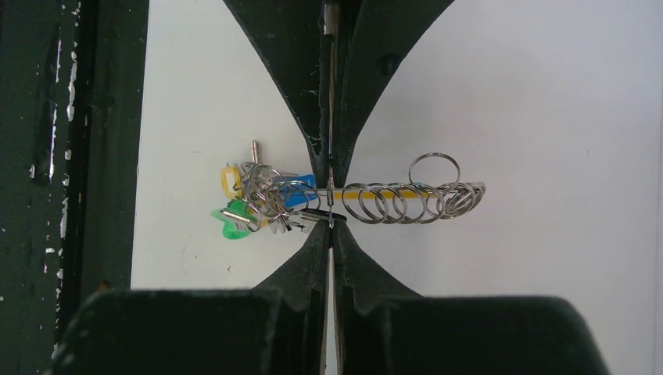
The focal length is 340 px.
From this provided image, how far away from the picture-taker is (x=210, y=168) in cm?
26.3

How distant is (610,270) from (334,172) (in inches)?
19.96

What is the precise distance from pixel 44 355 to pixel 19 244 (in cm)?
7.6

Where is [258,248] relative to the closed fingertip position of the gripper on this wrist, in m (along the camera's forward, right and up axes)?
(0.128, -0.061, -0.033)

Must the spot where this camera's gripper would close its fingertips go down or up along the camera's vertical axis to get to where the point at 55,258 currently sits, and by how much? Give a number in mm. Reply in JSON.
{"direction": "down", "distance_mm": 30}

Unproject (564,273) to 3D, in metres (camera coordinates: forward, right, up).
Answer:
(0.423, 0.291, -0.109)

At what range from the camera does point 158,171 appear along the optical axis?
24.9 cm

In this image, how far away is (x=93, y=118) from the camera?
24.0 cm

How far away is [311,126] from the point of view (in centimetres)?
11.9

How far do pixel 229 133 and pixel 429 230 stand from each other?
215 millimetres

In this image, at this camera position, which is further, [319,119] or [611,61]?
[611,61]

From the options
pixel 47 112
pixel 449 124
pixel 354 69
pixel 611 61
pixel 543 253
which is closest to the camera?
pixel 354 69

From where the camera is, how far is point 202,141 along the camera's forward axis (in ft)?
0.857

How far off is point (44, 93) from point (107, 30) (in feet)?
0.204

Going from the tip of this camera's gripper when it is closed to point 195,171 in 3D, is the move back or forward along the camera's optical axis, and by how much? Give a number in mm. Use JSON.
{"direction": "forward", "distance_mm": 110}

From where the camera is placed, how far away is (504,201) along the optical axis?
1.259 ft

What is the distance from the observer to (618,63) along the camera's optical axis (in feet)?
1.527

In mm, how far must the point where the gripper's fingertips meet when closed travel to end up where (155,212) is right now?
164

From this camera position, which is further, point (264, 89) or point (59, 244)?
point (264, 89)

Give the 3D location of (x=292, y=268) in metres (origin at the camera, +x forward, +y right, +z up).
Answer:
(0.092, -0.011, -0.022)

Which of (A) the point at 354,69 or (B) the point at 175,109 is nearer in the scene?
(A) the point at 354,69

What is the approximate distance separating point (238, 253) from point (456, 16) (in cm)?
32.7

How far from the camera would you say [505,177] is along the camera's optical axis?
0.385 m

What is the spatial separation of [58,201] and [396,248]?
272mm

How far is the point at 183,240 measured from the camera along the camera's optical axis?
256 mm

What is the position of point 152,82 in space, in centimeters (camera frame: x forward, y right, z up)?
(24.8, -13.6, 7.8)

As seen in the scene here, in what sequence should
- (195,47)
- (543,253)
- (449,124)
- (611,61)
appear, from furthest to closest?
(611,61), (543,253), (449,124), (195,47)
